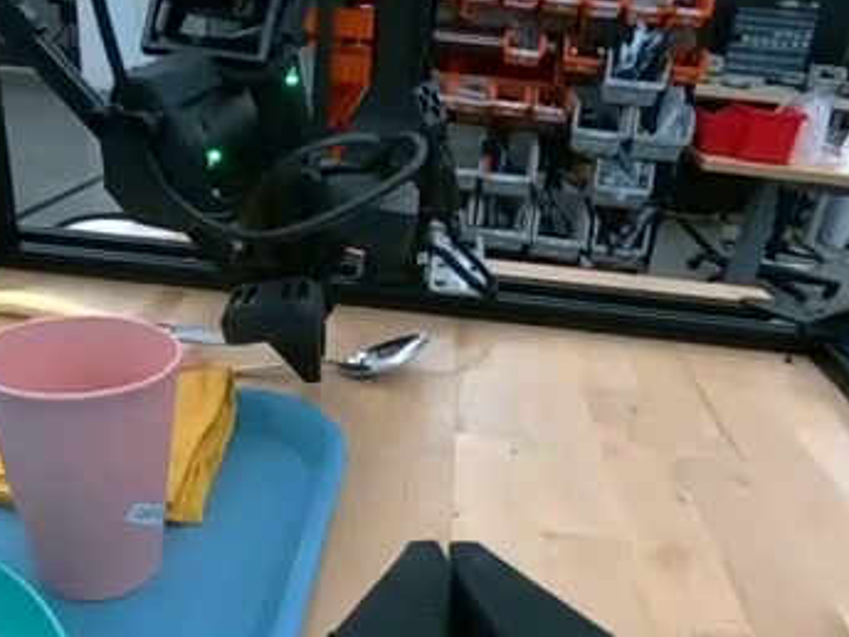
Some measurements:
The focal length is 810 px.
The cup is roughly 6 centimeters across.
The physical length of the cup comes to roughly 12 centimeters.
